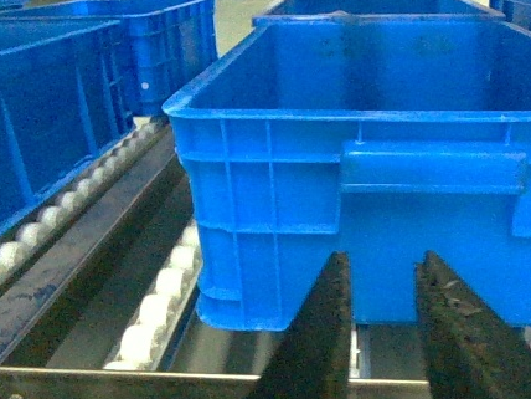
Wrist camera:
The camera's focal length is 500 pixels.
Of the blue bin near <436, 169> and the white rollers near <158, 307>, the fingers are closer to the blue bin.
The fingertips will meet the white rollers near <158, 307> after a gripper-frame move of 141 mm to the left, 211 mm down and 203 mm forward.
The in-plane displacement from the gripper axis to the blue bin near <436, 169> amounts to 51 mm to the right and 63 mm down.
